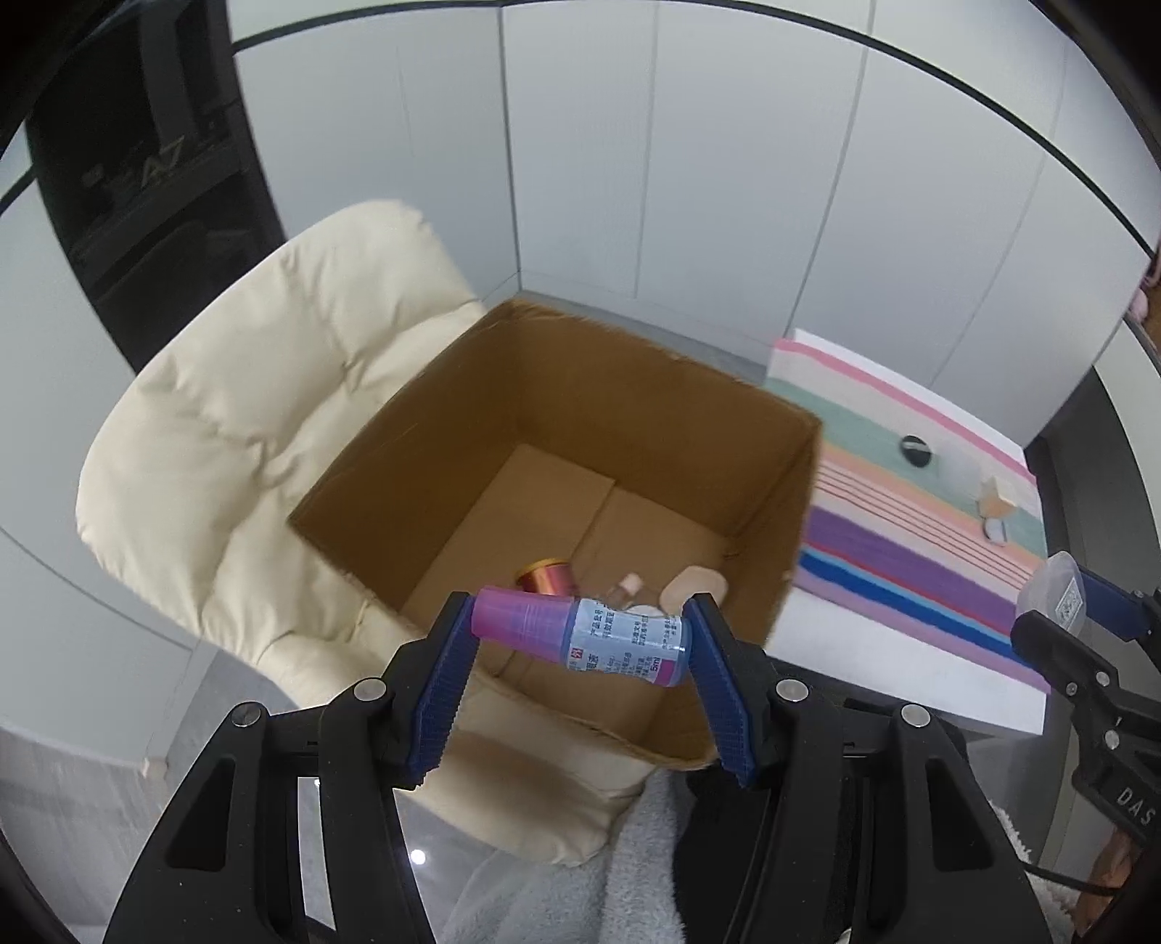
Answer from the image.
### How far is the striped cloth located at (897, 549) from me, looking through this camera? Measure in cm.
43.6 cm

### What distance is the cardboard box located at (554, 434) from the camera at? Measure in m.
0.511 m

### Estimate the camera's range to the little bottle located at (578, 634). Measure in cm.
10.2 cm

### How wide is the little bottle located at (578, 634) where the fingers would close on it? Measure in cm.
1.8 cm

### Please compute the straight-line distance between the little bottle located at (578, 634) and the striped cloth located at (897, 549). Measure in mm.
514 mm

